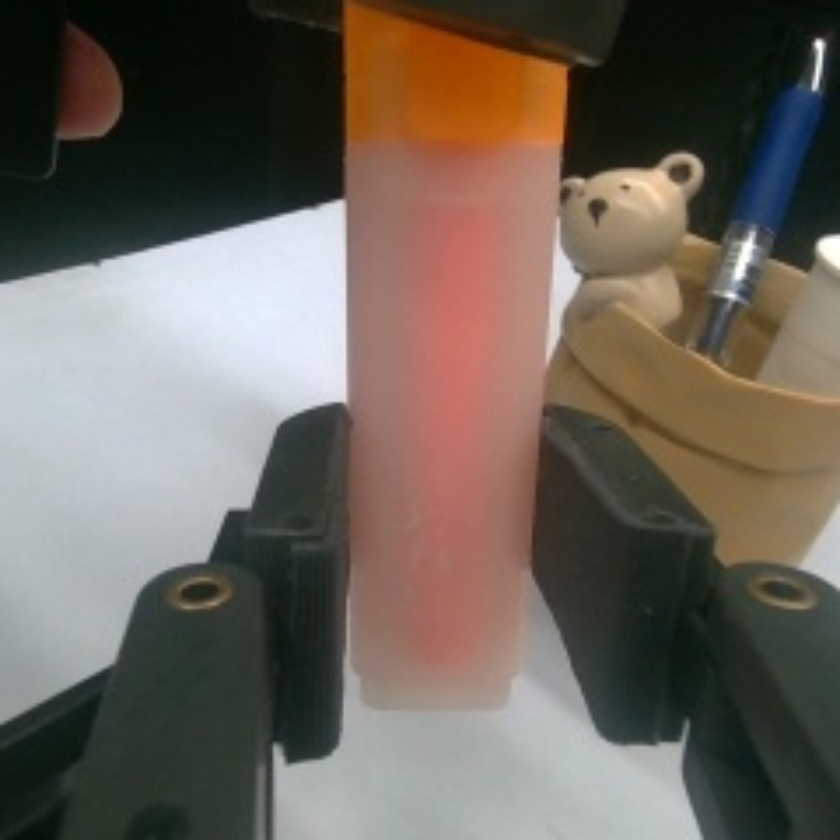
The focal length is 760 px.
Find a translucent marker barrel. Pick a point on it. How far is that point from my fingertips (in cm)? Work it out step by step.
Where the fingertips would meet: at (420, 464), depth ≈ 11.2 cm
Translucent marker barrel: at (435, 435), depth ≈ 8.5 cm
Forward = object depth − fingertip depth = 8.5 − 11.2 = -2.7 cm
Right of the fingertips ≈ 0.0 cm
Down from the fingertips ≈ -0.5 cm
Distance = √(forward² + right² + down²) = √((-2.7)² + 0.0² + (-0.5)²) = 2.7 cm
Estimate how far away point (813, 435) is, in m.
0.153
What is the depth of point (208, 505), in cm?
21.8
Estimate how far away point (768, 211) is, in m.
0.193
